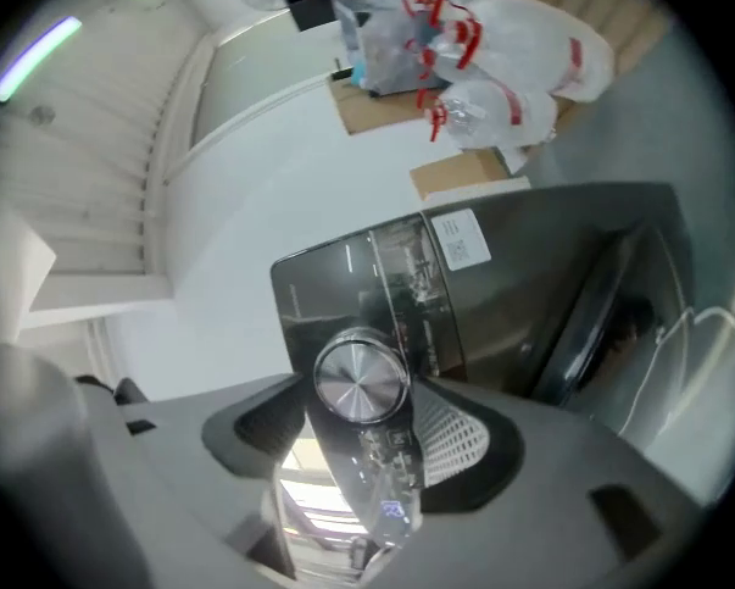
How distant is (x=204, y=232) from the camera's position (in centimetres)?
96.4

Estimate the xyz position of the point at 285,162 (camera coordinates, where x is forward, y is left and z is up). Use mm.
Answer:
(879, 477, 771)

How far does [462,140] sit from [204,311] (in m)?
1.70

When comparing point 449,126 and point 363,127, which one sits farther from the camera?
point 363,127

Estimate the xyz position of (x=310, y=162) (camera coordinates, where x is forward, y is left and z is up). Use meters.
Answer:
(0.866, 0.318, 0.736)

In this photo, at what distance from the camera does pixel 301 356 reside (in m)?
0.13

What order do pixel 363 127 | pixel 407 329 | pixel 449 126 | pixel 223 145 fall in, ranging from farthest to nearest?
1. pixel 223 145
2. pixel 363 127
3. pixel 449 126
4. pixel 407 329

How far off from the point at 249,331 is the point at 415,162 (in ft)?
4.32

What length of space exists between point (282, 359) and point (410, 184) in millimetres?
1163

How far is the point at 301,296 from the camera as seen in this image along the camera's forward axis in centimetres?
13.5

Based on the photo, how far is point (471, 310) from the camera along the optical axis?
4.75 inches

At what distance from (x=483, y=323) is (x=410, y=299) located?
0.05 metres

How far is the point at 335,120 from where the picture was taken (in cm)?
83.2

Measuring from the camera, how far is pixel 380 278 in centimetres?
12.4

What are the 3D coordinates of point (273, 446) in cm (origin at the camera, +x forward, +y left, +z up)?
(7.1, 4.6, -7.7)

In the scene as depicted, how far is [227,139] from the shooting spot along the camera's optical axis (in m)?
0.91

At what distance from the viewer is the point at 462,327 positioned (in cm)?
12.2

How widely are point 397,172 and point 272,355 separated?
1214 millimetres

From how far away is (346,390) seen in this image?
0.10m

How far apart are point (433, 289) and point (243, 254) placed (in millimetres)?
1152

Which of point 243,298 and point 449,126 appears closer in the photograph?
point 449,126

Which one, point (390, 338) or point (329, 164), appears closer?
point (390, 338)

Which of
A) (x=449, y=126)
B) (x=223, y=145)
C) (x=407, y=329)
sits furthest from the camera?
(x=223, y=145)
